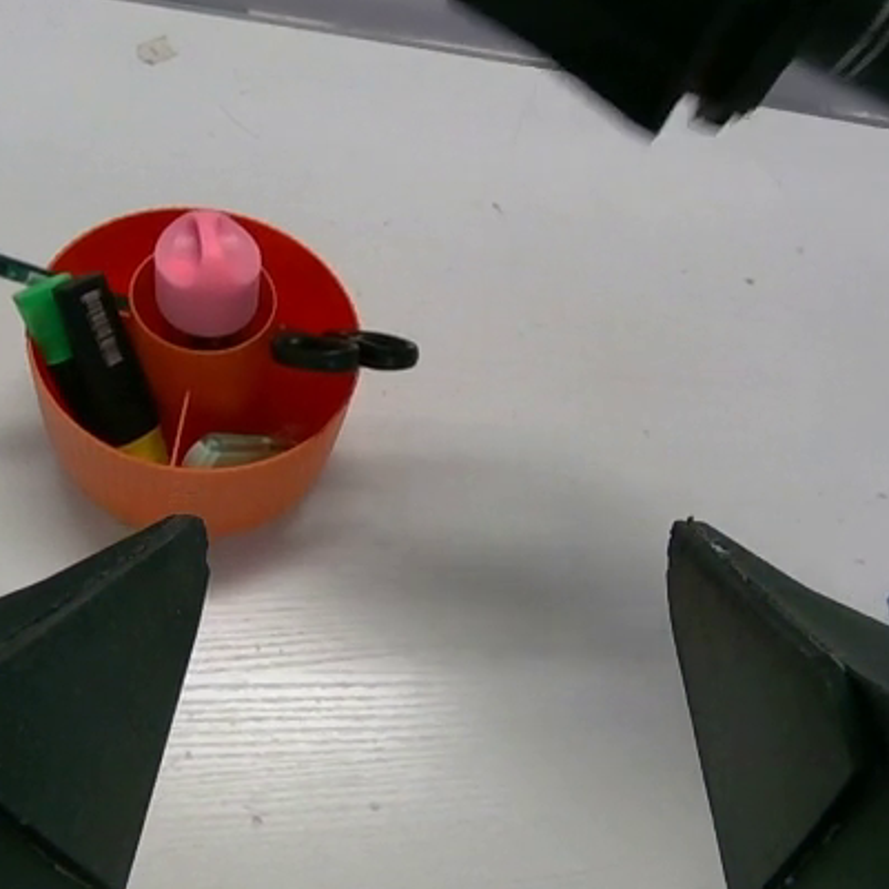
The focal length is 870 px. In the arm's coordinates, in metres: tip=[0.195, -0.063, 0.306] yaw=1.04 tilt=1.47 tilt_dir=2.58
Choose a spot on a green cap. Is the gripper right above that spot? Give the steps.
Green cap: at (34, 302)
Spot straight below the gripper: (248, 820)
Offset right in the image ~ -0.125 m
Offset up in the image ~ 0.178 m
Image right, in the arm's axes = (cos(yaw), sin(yaw)) = (cos(1.04), sin(1.04)) = (0.506, 0.862)
Image up, in the arm's axes = (-sin(yaw), cos(yaw)) = (-0.862, 0.506)
Move = offset right * image right + offset up * image up = -0.125 * (0.506, 0.862) + 0.178 * (-0.862, 0.506) = (-0.217, -0.018) m
New position = tip + move = (0.195, -0.063) + (-0.217, -0.018) = (-0.022, -0.081) m
Distance to move = sqrt((-0.217)**2 + (-0.018)**2) = 0.218 m
Lined up (within 0.02 m)? 0.218 >= 0.02, so no
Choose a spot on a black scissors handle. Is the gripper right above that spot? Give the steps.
Black scissors handle: at (340, 351)
Spot straight below the gripper: (248, 820)
Offset right in the image ~ 0.001 m
Offset up in the image ~ 0.163 m
Image right, in the arm's axes = (cos(yaw), sin(yaw)) = (cos(1.04), sin(1.04)) = (0.506, 0.862)
Image up, in the arm's axes = (-sin(yaw), cos(yaw)) = (-0.862, 0.506)
Move = offset right * image right + offset up * image up = 0.001 * (0.506, 0.862) + 0.163 * (-0.862, 0.506) = (-0.140, 0.083) m
New position = tip + move = (0.195, -0.063) + (-0.140, 0.083) = (0.055, 0.020) m
Distance to move = sqrt((-0.140)**2 + 0.083**2) = 0.163 m
Lined up (within 0.02 m)? 0.163 >= 0.02, so no
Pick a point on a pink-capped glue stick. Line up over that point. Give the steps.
Pink-capped glue stick: at (207, 253)
Spot straight below the gripper: (248, 820)
Offset right in the image ~ -0.058 m
Offset up in the image ~ 0.184 m
Image right, in the arm's axes = (cos(yaw), sin(yaw)) = (cos(1.04), sin(1.04)) = (0.506, 0.862)
Image up, in the arm's axes = (-sin(yaw), cos(yaw)) = (-0.862, 0.506)
Move = offset right * image right + offset up * image up = -0.058 * (0.506, 0.862) + 0.184 * (-0.862, 0.506) = (-0.188, 0.043) m
New position = tip + move = (0.195, -0.063) + (-0.188, 0.043) = (0.007, -0.020) m
Distance to move = sqrt((-0.188)**2 + 0.043**2) = 0.193 m
Lined up to begin with (within 0.02 m)? 0.193 >= 0.02, so no
